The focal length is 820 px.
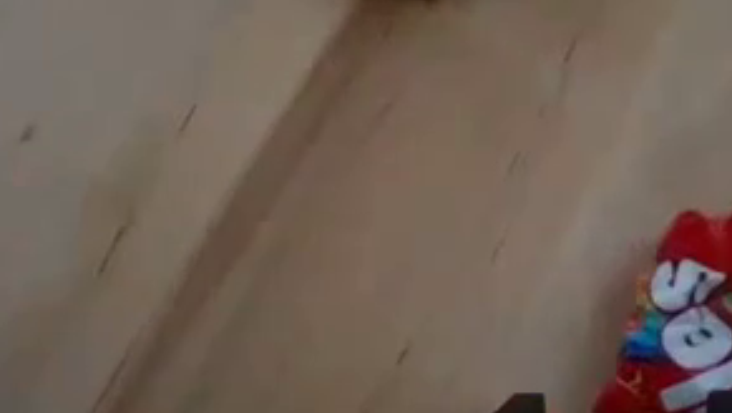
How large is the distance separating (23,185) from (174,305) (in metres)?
0.026

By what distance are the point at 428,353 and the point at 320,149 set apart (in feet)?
0.113

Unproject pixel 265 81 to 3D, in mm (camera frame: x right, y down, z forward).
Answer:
(-14, -18, 129)

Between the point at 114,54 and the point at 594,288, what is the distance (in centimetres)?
7.8

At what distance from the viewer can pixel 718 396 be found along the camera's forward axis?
9.5 centimetres

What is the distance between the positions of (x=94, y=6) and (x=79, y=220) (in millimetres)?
32

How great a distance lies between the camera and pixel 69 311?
11.8 centimetres

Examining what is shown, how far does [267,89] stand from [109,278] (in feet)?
0.115

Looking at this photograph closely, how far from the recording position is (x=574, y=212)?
0.126 meters

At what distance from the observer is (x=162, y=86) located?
128 millimetres

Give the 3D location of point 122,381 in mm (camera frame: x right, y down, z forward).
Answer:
(-32, 24, 116)

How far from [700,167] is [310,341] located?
0.069 m

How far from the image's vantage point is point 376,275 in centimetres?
12.2

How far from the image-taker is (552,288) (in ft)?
0.402

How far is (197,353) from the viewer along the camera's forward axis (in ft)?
0.384

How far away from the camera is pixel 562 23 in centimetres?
13.5

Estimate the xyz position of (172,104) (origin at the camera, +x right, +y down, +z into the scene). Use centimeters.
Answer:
(-2.7, -1.4, 12.7)

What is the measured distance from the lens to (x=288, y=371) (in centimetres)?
11.7
